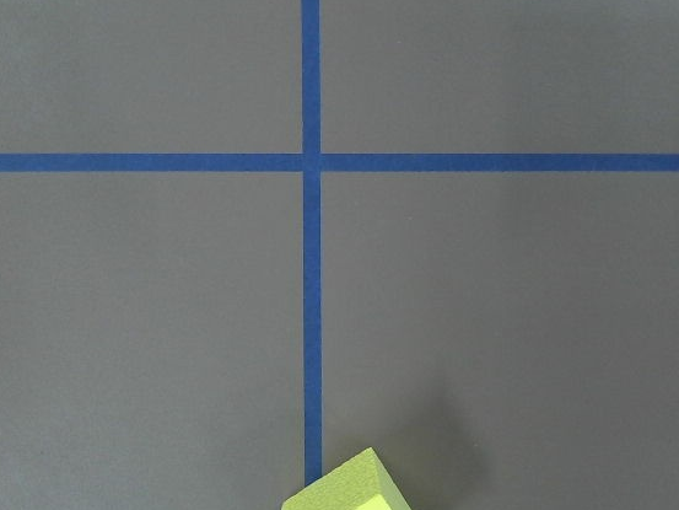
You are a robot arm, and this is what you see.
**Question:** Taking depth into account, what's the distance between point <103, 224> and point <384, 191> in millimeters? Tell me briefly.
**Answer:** 158 millimetres

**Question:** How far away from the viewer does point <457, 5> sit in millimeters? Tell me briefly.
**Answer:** I'd say 317 millimetres.

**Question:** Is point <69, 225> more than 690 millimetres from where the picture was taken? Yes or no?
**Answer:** No.

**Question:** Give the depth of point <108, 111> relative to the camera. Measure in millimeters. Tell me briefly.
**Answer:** Roughly 317 millimetres.

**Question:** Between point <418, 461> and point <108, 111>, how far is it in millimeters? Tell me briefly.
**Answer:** About 264 millimetres, straight-line.

